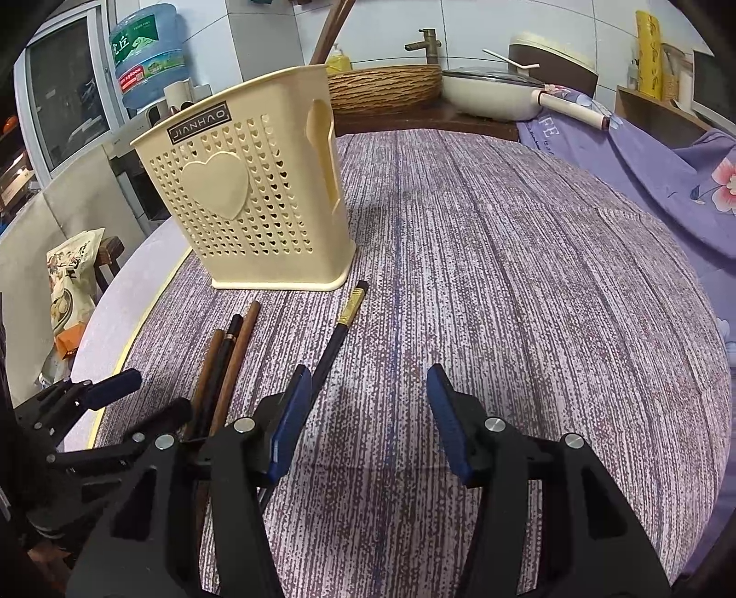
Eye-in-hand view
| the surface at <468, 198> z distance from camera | 28.2 centimetres |
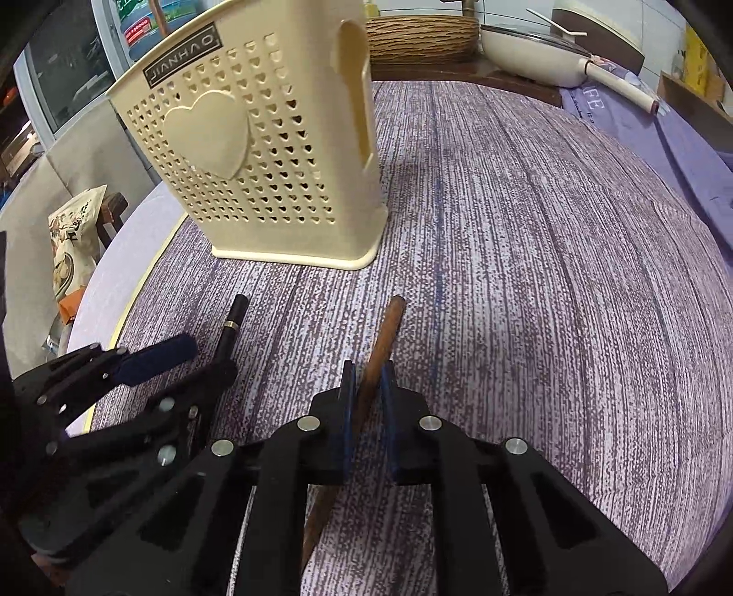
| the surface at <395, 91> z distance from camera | 36.3 centimetres |
